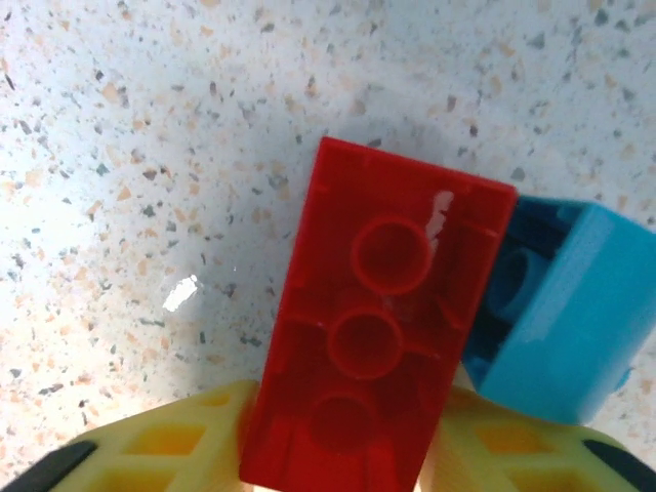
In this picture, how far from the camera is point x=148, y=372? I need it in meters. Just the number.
0.098
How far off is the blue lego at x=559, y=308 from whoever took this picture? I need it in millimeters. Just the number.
57
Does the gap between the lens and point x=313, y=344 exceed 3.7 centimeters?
yes
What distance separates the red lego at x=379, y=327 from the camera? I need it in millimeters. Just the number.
68
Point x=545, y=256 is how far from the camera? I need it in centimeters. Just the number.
6.2
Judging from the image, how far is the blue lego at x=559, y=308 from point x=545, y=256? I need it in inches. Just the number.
0.3
